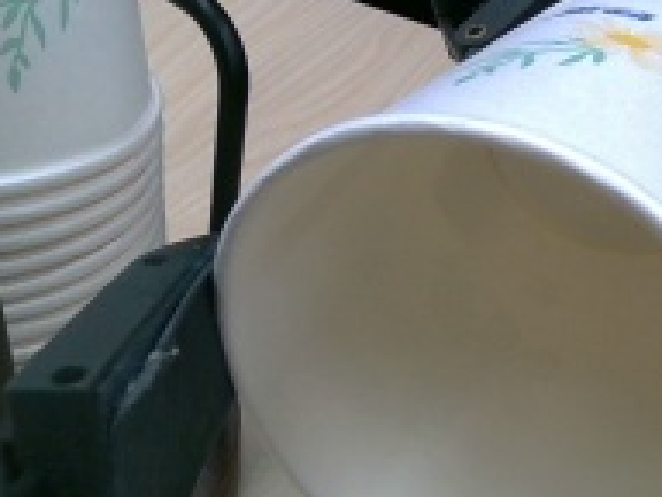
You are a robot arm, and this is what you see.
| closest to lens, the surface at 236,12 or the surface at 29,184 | surface at 29,184 |
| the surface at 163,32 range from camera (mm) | 460 |
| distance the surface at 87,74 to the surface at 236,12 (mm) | 392 |
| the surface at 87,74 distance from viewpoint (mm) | 133 |
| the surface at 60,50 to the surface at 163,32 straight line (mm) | 351 |
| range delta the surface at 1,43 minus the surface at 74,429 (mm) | 53 |
